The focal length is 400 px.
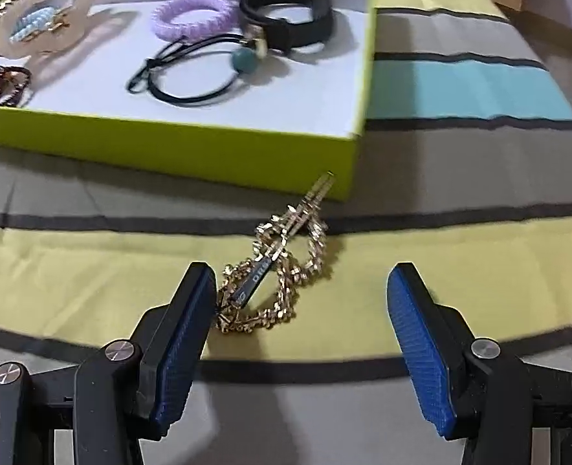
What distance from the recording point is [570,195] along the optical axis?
141mm

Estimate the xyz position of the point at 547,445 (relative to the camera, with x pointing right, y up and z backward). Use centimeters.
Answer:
(8.3, -7.4, -9.6)

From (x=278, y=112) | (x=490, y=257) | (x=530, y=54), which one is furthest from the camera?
(x=530, y=54)

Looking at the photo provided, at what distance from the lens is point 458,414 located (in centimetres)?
6.8

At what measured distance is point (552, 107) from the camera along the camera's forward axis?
168mm

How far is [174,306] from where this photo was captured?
98 mm

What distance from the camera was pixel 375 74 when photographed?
0.18 metres

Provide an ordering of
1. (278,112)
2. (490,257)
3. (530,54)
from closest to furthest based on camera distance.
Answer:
(490,257)
(278,112)
(530,54)

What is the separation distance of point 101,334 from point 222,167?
0.241 feet

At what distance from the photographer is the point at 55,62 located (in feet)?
0.66

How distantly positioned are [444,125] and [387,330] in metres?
0.10

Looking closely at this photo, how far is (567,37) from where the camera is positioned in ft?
3.21

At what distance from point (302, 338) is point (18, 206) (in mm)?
135

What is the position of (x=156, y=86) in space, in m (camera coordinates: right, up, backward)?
(-0.065, 0.070, -0.181)

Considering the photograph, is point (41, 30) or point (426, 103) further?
point (41, 30)

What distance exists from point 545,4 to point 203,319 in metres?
1.43

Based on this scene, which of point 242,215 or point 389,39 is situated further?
point 389,39

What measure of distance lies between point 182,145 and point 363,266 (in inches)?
2.94

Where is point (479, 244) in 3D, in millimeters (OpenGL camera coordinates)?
(70, -6, -133)

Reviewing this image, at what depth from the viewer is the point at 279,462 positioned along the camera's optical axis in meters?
0.10

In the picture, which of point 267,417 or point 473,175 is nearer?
point 267,417

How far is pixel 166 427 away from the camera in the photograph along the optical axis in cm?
7.3

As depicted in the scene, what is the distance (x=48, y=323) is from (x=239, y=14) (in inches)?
6.98
